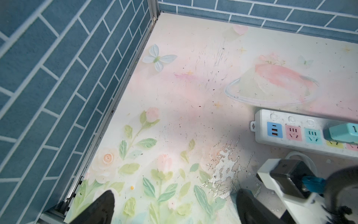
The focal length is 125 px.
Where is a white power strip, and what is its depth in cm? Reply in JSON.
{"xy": [271, 133], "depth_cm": 30.3}
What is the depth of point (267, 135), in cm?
30.3
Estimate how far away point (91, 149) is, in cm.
35.2
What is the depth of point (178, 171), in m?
0.313
